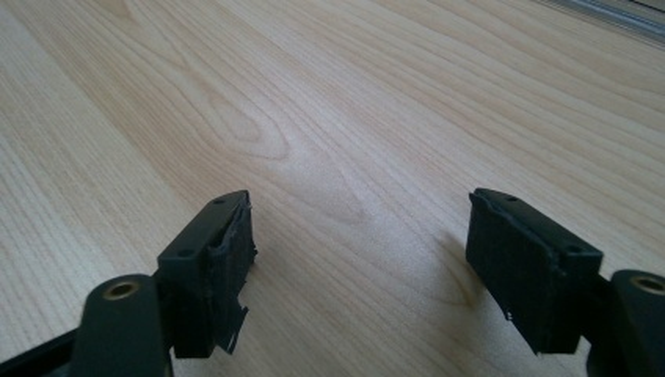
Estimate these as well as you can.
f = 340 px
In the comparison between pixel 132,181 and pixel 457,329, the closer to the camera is pixel 457,329.
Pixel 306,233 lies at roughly 4.4 in from the camera.
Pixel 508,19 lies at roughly 6.5 in from the camera.
